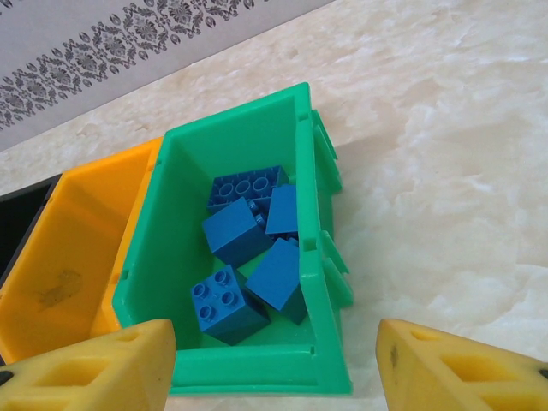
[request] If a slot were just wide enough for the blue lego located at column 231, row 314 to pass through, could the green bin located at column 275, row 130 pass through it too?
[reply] No
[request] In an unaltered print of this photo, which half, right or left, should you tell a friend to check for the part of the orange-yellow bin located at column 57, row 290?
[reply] Left
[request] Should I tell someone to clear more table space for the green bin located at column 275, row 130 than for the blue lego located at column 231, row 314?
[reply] Yes
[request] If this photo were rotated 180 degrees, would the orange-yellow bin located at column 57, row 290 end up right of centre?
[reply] Yes
